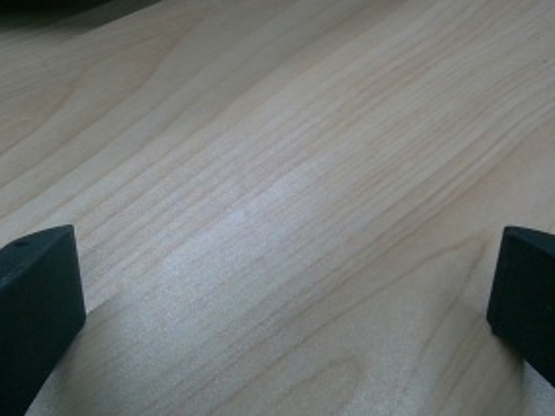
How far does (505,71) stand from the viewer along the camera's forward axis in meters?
0.174

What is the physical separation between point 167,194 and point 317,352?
63 mm

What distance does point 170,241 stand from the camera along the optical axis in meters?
0.117

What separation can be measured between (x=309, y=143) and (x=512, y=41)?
0.111 m

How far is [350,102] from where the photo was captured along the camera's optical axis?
0.516 ft

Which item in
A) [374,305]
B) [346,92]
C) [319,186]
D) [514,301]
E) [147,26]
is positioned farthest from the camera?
[147,26]

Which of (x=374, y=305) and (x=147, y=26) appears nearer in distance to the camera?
(x=374, y=305)

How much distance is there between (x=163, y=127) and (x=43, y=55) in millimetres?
71

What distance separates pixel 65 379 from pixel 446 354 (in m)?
0.089

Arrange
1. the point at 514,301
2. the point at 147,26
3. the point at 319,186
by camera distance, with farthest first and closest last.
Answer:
1. the point at 147,26
2. the point at 319,186
3. the point at 514,301

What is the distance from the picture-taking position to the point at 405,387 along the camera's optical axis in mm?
97

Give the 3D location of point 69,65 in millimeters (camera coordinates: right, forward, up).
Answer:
(-84, 165, 58)

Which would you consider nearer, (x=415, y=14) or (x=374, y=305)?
(x=374, y=305)

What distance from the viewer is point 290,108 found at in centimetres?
15.4

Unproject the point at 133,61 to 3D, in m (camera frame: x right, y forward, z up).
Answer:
(-0.059, 0.169, 0.060)

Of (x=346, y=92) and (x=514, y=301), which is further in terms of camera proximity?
(x=346, y=92)

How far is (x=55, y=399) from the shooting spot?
0.090 metres

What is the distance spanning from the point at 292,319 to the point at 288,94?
3.45 inches

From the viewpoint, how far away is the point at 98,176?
0.130 metres

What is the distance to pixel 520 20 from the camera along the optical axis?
0.652 feet

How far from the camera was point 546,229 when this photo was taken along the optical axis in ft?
0.413

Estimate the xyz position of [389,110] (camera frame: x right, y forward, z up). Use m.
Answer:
(0.040, 0.156, 0.035)

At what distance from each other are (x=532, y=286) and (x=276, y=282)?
56 mm
